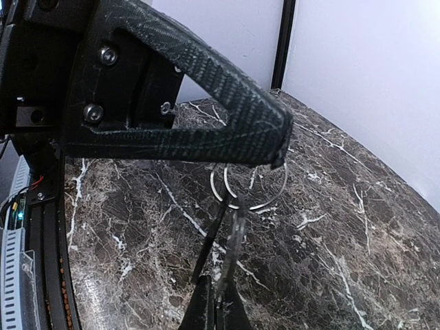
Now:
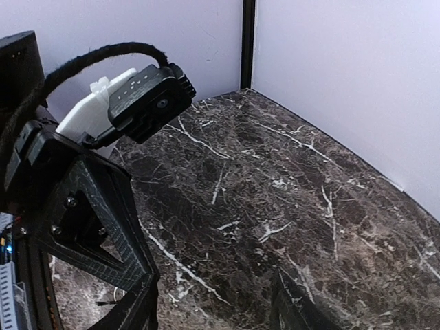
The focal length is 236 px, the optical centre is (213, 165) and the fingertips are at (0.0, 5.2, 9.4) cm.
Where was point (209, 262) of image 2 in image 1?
[247, 245]
